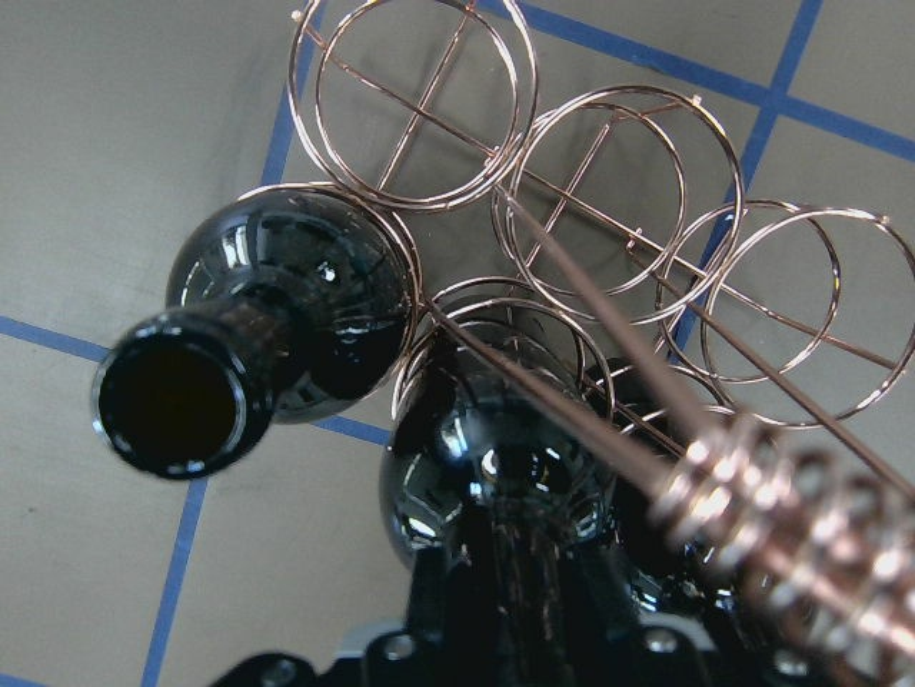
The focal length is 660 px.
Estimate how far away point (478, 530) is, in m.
0.143
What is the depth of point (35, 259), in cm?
35.8
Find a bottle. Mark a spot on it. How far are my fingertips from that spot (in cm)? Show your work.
Where the fingertips would meet: pixel (510, 588), depth ≈ 16.0 cm
Bottle: pixel (288, 321), depth ≈ 17.3 cm
Ahead = object depth − fingertip depth = 17.3 − 16.0 = 1.3 cm
Right of the fingertips ≈ -5.7 cm
Down from the fingertips ≈ -6.5 cm
Straight-line distance = √(ahead² + right² + down²) = √(1.3² + (-5.7)² + (-6.5)²) = 8.7 cm
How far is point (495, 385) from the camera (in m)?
0.182
